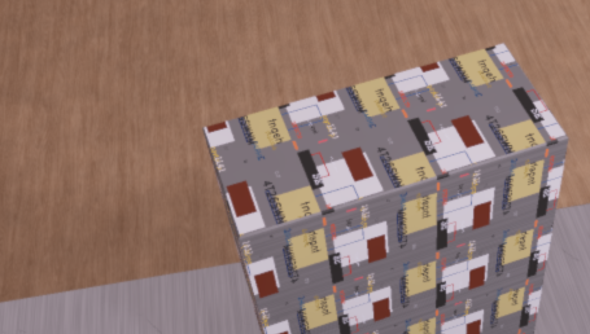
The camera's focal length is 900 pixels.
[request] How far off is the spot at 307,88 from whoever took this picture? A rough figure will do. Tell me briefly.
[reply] About 2022 mm.
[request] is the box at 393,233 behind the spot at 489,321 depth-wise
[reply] Nope
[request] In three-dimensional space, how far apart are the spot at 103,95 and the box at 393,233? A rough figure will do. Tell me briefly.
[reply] approx 1758 mm
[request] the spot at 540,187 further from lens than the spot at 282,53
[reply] Nope
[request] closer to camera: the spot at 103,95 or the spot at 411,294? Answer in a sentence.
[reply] The closer one is the spot at 411,294.
